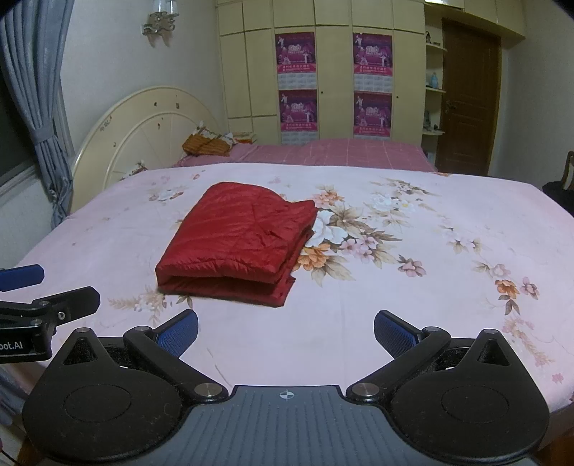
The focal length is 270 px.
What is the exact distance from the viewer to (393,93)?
2193mm

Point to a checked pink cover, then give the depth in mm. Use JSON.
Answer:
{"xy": [341, 152], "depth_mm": 1883}

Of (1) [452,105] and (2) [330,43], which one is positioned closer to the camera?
(2) [330,43]

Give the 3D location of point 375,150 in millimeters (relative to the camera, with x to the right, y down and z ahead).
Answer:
(685, -767, 1932)

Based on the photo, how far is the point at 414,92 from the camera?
7.000 feet

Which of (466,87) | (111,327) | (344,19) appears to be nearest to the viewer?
(111,327)

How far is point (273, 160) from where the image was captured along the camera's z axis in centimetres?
190.5

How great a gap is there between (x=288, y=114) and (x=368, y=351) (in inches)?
104.92

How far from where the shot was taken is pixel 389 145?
2032mm

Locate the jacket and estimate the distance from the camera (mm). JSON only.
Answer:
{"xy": [239, 239], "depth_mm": 443}

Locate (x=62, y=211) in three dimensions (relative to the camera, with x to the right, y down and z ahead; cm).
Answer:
(-101.4, -16.6, 89.0)

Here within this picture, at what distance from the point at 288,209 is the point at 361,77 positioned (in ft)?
7.763

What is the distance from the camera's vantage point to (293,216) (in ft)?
1.695

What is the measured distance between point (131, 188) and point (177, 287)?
0.610 metres

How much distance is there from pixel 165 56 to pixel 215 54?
2.713 feet

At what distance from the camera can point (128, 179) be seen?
36.48 inches

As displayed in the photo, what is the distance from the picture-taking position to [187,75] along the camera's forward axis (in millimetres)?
1763

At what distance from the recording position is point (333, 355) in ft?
1.059

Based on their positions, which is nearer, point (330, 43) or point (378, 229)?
point (378, 229)
